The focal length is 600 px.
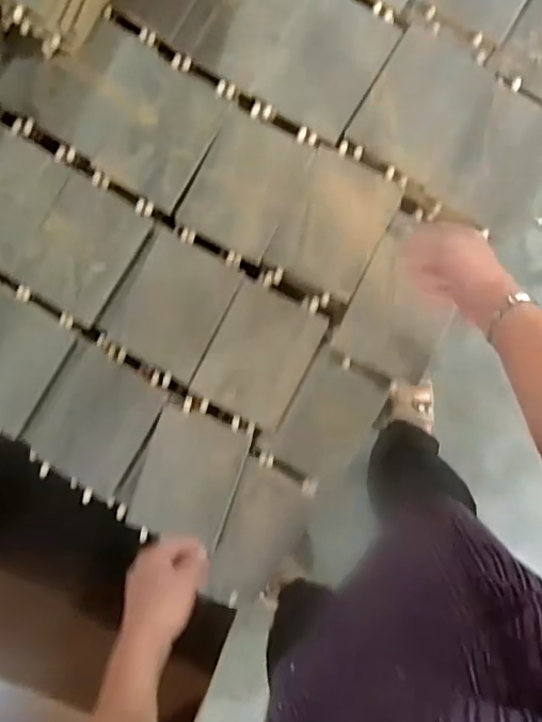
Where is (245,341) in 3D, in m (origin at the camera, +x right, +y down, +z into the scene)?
(-0.030, -0.025, 0.748)

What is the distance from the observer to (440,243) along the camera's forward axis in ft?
1.743

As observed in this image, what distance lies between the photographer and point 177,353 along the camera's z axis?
751mm

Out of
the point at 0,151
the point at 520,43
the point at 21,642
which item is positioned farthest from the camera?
the point at 21,642

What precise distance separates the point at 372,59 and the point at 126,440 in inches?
22.23

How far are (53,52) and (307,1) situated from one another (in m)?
0.309

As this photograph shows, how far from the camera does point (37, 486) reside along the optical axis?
1432 mm

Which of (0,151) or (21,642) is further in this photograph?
(21,642)

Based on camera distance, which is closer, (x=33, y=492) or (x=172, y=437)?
(x=172, y=437)

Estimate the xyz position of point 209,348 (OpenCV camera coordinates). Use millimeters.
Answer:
(-75, -18, 748)

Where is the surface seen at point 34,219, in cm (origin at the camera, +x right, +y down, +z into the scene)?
(-29.3, -17.8, 75.1)

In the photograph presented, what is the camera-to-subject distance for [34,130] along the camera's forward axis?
2.448ft

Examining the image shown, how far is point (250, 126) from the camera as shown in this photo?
0.706 metres

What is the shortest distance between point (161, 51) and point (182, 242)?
9.25 inches

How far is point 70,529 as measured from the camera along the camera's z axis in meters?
1.458

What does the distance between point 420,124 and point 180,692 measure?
2.790 ft

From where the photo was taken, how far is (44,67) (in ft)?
2.391

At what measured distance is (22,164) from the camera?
74.6 centimetres

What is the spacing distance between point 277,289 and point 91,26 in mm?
385

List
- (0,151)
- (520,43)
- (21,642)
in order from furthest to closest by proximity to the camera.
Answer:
(21,642)
(0,151)
(520,43)

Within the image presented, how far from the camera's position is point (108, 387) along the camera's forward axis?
0.786 meters

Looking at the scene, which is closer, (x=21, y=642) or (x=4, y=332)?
(x=4, y=332)

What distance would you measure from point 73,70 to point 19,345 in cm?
34.8
